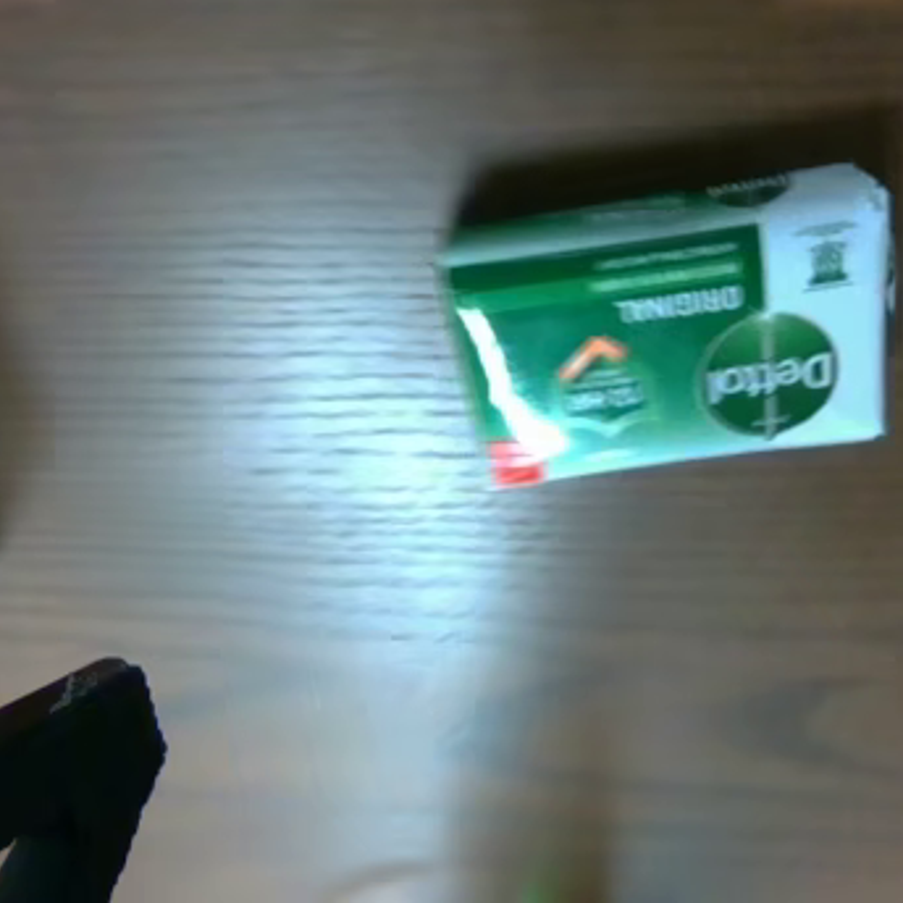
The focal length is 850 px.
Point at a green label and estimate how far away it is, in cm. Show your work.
Pixel: (773, 360)
Edges: (719, 423), (816, 326)
Apparent span = √((816 − 719)² + (423 − 326)²) = 137 px
Real span ≈ 2.8 cm
Depth = focal length × real span / apparent span = 850 × 2.8 / 137 = 17.4 cm
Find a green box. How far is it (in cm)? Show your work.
Pixel: (673, 313)
Edges: (463, 358), (892, 297)
Apparent span = √((892 − 463)² + (358 − 297)²) = 433 px
Real span ≈ 8.6 cm
Depth = focal length × real span / apparent span = 850 × 8.6 / 433 = 16.9 cm
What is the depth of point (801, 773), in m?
0.279
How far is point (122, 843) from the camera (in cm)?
9.0
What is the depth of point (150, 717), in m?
0.096
